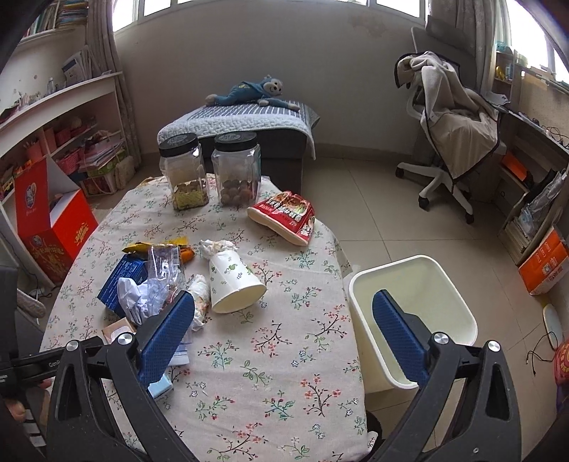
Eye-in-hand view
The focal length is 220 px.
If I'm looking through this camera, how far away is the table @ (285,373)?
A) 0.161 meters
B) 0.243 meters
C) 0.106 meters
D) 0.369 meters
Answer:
B) 0.243 meters
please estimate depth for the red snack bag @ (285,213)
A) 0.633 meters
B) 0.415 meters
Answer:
B) 0.415 meters
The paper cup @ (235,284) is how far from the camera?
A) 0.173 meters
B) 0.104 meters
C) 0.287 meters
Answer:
C) 0.287 meters
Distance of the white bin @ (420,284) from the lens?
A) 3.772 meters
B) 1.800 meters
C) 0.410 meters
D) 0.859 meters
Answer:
C) 0.410 meters
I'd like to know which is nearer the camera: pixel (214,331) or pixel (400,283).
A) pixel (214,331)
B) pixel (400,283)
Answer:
A) pixel (214,331)
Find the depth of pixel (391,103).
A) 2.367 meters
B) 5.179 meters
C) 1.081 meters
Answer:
C) 1.081 meters
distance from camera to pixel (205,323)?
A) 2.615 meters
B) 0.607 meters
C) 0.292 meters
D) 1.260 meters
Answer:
C) 0.292 meters
